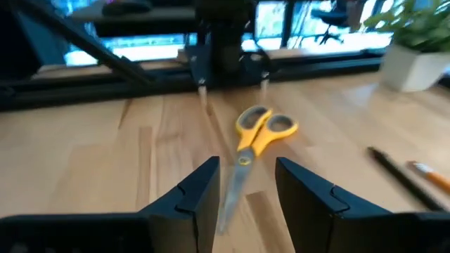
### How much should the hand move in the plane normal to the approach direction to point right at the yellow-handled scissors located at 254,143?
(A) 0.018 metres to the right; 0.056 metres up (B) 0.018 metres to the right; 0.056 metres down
B

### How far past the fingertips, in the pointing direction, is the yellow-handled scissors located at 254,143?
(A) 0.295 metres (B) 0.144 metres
B

